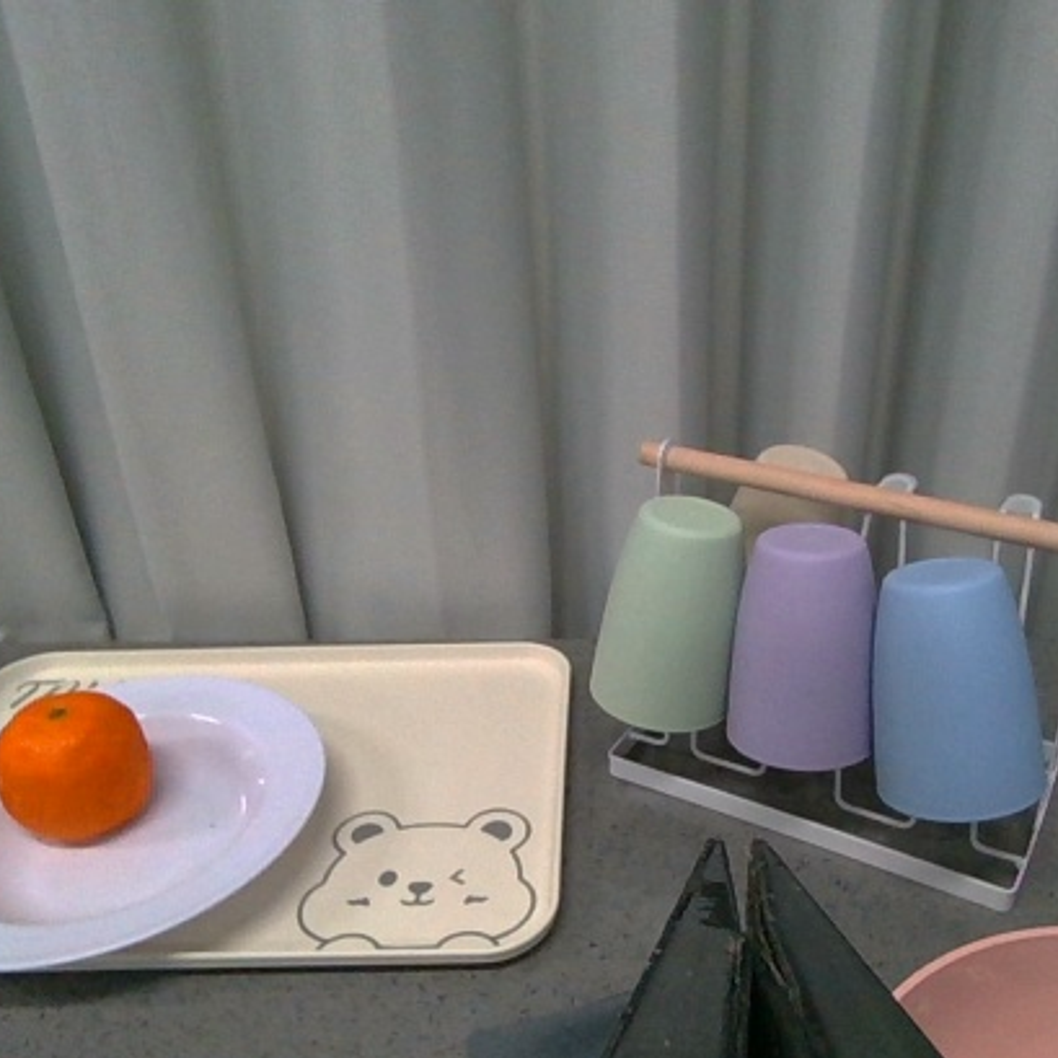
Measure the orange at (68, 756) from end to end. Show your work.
Physical size ≈ 8.0 cm
Edge pixels: (39, 698), (107, 835)
Size in the image = sqrt((107 - 39)^2 + (835 - 698)^2) = 153 px
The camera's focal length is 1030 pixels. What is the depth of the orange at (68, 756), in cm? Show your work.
Depth = focal length * physical size / size in the image = 1030 * 8.0 / 153 = 53.9 cm
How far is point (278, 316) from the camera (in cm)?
63.9
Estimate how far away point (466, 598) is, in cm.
72.3
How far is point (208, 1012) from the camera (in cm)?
45.9
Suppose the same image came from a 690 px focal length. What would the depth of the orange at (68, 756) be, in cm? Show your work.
Depth = focal length * physical size / size in the image = 690 * 8.0 / 153 = 36.1 cm
